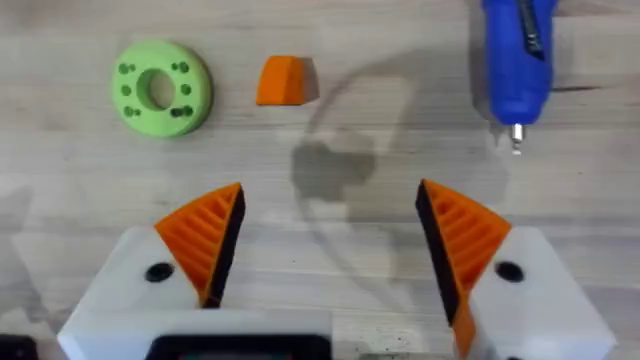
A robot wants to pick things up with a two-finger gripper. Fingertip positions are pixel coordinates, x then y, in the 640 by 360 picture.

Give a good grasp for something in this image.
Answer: [[252, 80], [307, 79]]

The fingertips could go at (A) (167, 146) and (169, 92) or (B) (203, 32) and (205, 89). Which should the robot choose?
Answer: A

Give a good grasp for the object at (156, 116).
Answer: [[164, 31], [166, 87]]

